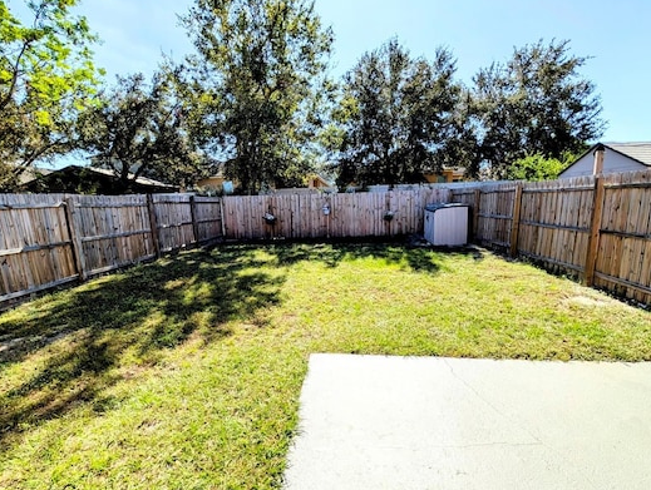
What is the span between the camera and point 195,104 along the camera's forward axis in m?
12.4

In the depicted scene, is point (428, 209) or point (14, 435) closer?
point (14, 435)

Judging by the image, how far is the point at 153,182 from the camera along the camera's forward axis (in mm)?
21243

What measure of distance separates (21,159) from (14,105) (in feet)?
14.3

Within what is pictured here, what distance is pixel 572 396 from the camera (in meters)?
2.33

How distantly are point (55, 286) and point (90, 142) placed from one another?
13.8m

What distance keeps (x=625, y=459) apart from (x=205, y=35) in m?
14.9

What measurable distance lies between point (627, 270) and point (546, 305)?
1327mm

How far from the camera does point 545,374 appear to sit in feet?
8.62

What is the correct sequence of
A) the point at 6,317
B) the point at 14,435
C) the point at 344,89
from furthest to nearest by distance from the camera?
the point at 344,89 → the point at 6,317 → the point at 14,435

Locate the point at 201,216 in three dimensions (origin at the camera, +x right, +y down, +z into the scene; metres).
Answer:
(-3.91, -0.90, 9.85)

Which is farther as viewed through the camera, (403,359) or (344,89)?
(344,89)

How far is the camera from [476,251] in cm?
787

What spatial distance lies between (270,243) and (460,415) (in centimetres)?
856

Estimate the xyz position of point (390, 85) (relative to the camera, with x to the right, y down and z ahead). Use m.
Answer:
(3.65, -8.93, 17.85)

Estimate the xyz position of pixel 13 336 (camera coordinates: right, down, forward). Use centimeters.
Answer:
(-355, 104, 351)

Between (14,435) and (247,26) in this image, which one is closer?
(14,435)

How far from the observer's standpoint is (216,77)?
12378mm

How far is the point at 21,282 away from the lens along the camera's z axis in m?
4.65

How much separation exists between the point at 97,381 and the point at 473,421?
2.99 m

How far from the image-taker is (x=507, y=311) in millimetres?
3925

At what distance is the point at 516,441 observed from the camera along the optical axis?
75.6 inches

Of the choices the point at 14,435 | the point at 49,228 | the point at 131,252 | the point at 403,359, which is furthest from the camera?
the point at 131,252
